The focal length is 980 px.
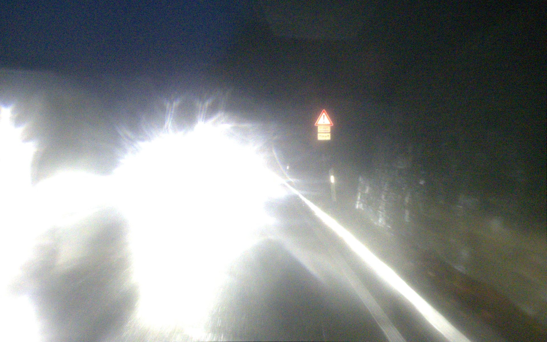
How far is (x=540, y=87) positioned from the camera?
29.3 feet

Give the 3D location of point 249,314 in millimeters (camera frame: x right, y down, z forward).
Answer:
(-208, 1380, 9216)

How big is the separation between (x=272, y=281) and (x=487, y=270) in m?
2.75

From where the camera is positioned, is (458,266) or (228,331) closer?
(228,331)

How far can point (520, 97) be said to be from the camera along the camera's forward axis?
9.70m

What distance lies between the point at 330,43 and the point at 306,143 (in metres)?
4.64

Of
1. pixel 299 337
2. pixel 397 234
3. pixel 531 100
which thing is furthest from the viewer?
pixel 397 234

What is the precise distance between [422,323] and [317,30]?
1432 inches

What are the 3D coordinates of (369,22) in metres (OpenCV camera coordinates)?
(3.90, -5.73, 38.80)

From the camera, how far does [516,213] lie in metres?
9.22

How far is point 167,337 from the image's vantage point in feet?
26.8

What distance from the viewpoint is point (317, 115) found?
44663 mm

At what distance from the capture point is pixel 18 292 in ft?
35.3

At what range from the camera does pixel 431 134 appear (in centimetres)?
1503

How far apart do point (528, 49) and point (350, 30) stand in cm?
3493

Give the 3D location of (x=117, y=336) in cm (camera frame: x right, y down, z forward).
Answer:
(-129, 140, 816)

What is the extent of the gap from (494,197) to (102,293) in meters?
4.39

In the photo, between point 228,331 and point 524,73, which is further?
point 524,73

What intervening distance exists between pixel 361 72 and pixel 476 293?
130 ft

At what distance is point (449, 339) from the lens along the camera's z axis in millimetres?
7968

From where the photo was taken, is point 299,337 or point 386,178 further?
point 386,178

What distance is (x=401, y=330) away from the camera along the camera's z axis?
27.5ft

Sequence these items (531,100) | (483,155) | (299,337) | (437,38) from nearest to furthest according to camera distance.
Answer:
(299,337)
(531,100)
(483,155)
(437,38)
